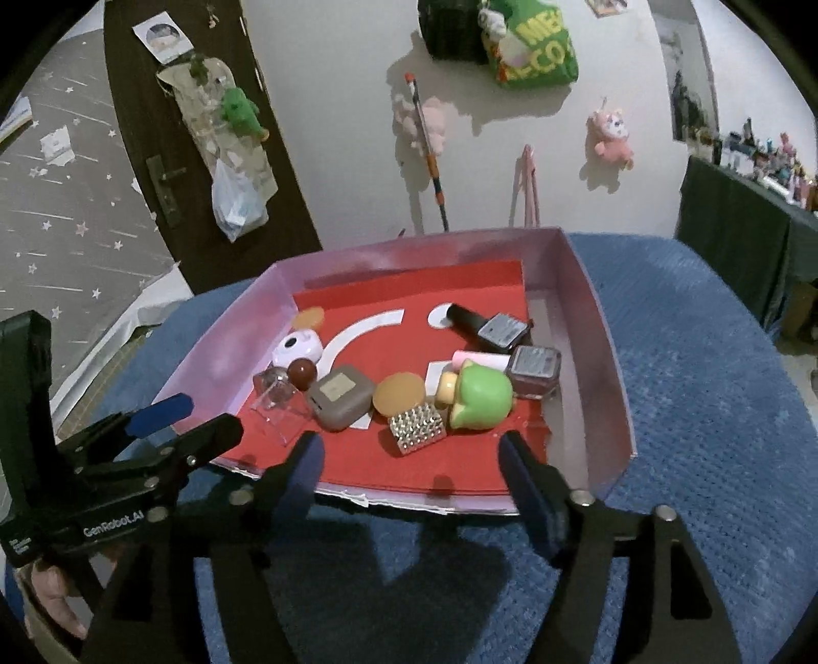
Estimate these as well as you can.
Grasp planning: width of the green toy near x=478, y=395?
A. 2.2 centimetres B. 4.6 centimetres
B
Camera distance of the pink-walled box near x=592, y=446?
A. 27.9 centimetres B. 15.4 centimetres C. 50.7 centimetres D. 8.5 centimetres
B
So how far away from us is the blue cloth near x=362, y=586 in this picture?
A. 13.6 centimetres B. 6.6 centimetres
A
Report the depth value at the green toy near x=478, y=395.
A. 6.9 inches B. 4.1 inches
A
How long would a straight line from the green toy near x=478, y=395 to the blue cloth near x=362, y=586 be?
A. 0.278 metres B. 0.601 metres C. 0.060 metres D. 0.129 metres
D
